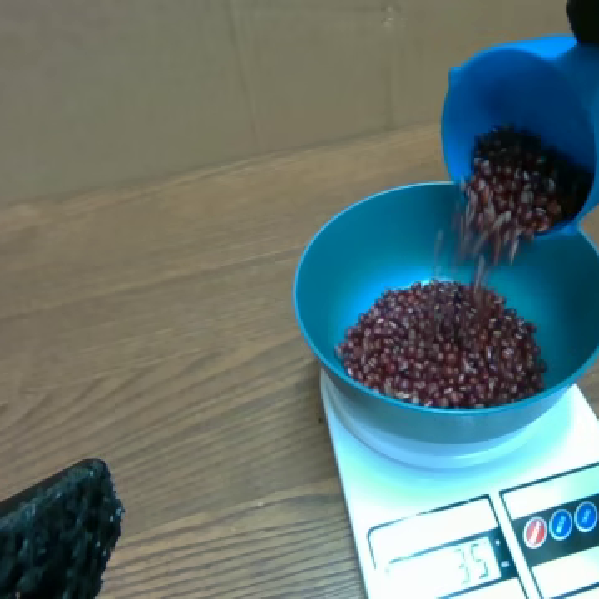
The Euclidean distance from the gripper fingertips to the small blue scoop is 184 mm.
The remaining forward travel before the fingers are even with the white scale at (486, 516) is 133 mm.
Relative to where the gripper currently aims, the white scale lies 55 mm to the right and 153 mm down.
